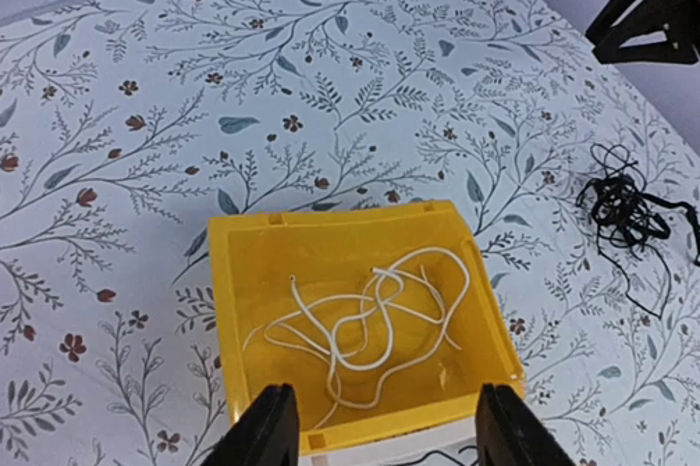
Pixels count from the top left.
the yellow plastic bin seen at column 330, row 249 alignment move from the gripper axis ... 3 centimeters left, 7 centimeters down
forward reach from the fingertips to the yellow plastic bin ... 15 centimeters
